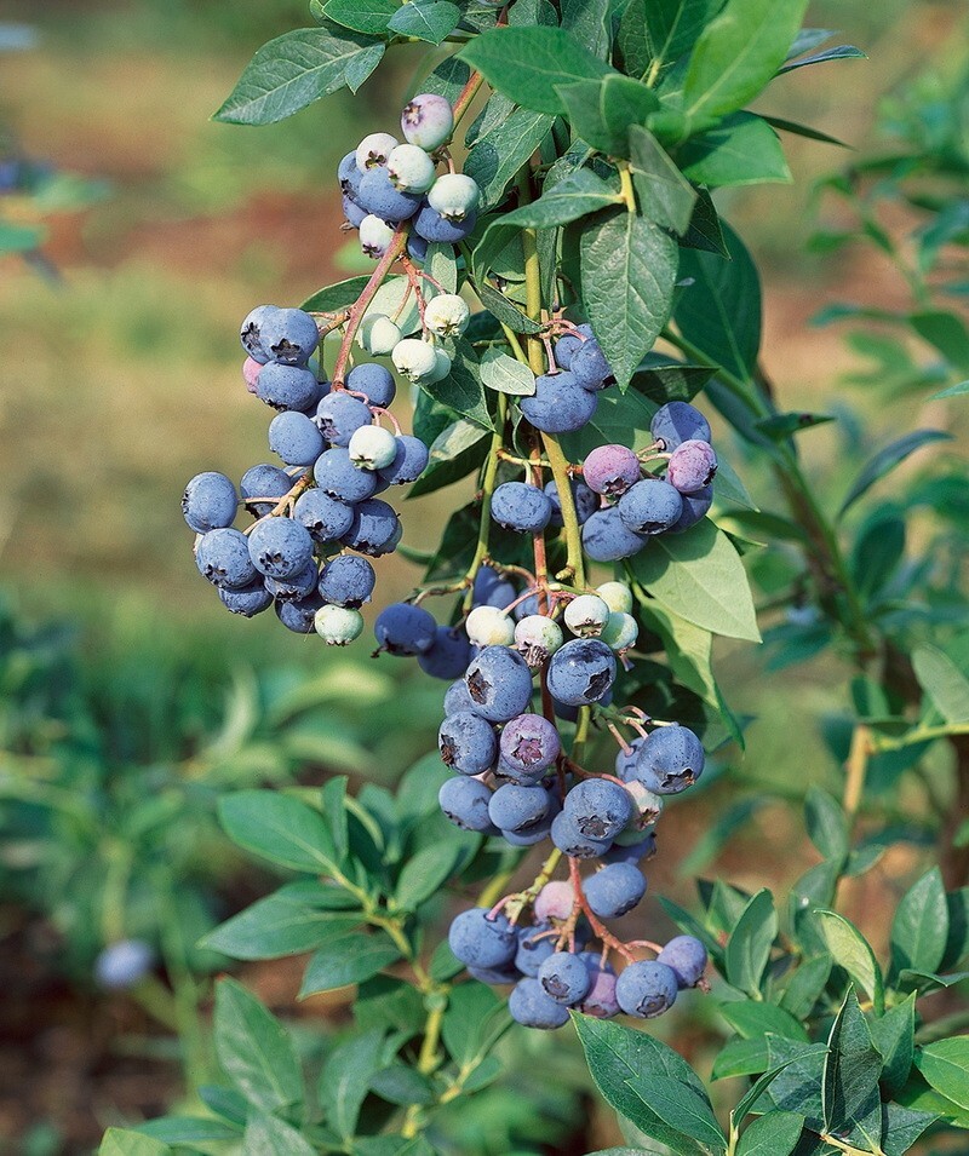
Question: Looking at this photo, what's the depth of the cluster of blueberries at (305, 487) (cm)? Number only.
Answer: 42.2

Question: Checking: how far is the green leaf at (626, 286) from my camera right now (cm)? Number only.
Answer: 39.8

Question: Depth difference? the spot at (715, 570) vs. the spot at (747, 74). I need it in cm. Number only.
Answer: 6.8

Question: Determine whether the blueberry at (499, 684) is positioned at a distance of less than 90 cm from the camera.
Answer: Yes

Question: What is the true 3D distance from the blueberry at (499, 684) to the cluster of blueberries at (305, 487) (cm)? Number only.
Answer: 6.3

Question: depth from camera for the spot at (659, 272)
I need it in cm. Number only.
Answer: 39.6

Question: Work out how far the spot at (609, 306) is from the green leaf at (626, 286). I need it in cm. Number only.
Answer: 0.6

